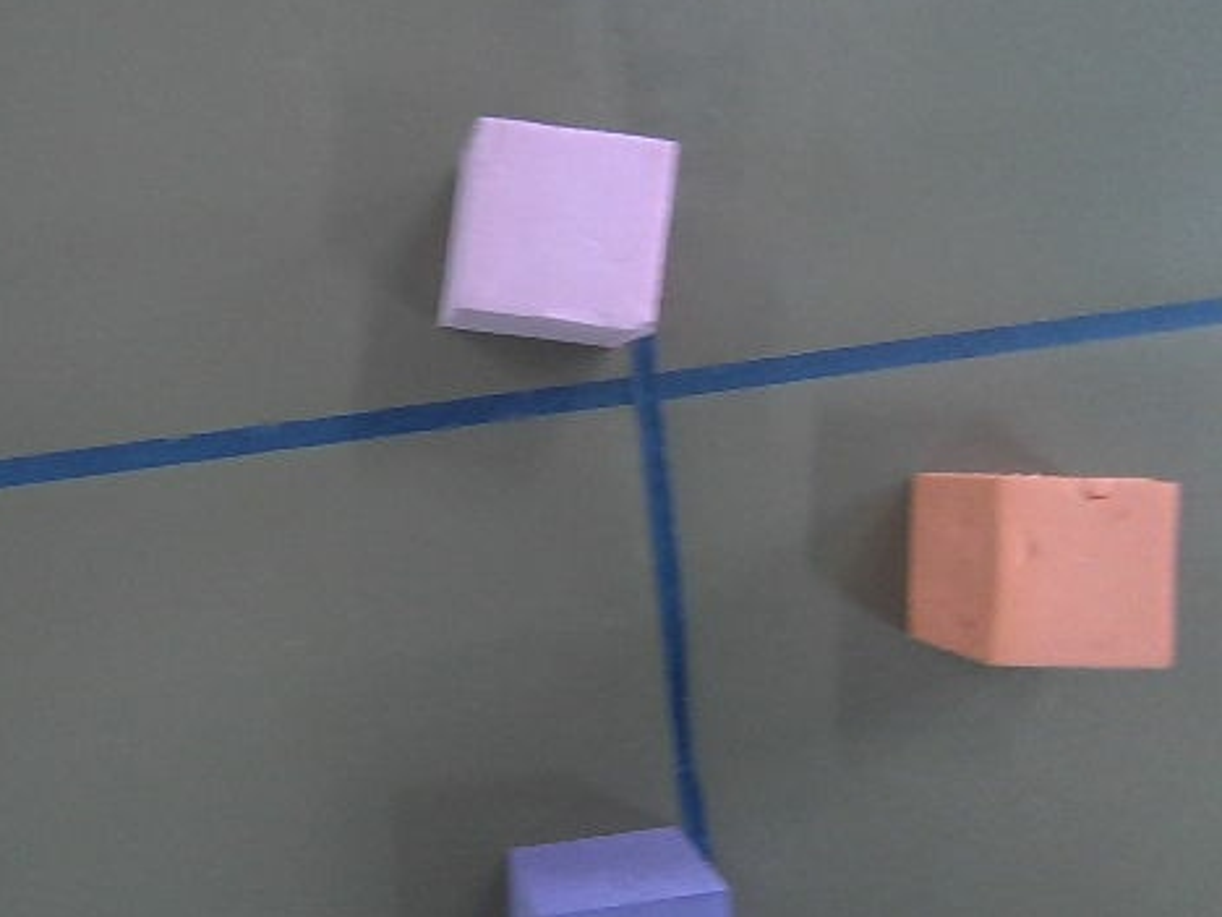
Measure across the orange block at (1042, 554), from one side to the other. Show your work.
Actual size ≈ 6.0 cm
Edge pixels: (1038, 668), (1045, 478)
Size in the image = √((1045 − 1038)² + (668 − 478)²) = 190 px
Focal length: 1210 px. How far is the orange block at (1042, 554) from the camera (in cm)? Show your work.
Depth = focal length × actual size / size in the image = 1210 × 6.0 / 190 = 38.2 cm
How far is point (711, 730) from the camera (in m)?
0.429
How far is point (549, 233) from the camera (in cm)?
37.0
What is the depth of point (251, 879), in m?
0.412
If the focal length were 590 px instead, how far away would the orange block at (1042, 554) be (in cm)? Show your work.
Depth = focal length × actual size / size in the image = 590 × 6.0 / 190 = 18.6 cm
